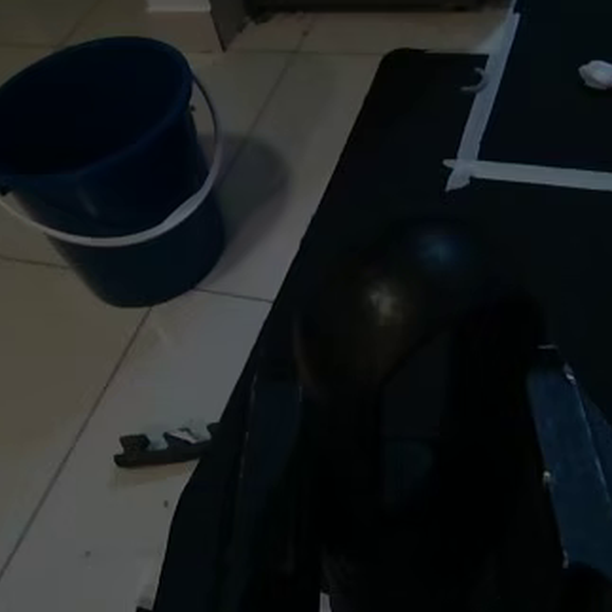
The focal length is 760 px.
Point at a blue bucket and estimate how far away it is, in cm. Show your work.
Position in the image: (88, 139)
Endpoints: (30, 68), (218, 256)
Size in the image = √((218 − 30)² + (256 − 68)²) = 266 px
True size ≈ 32.0 cm
Distance from the camera = focal length × true size / size in the image = 760 × 32.0 / 266 = 91.4 cm
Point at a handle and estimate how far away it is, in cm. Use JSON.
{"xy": [198, 196], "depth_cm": 86.7}
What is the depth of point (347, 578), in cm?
8.7
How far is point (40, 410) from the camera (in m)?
0.862
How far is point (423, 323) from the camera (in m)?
0.073
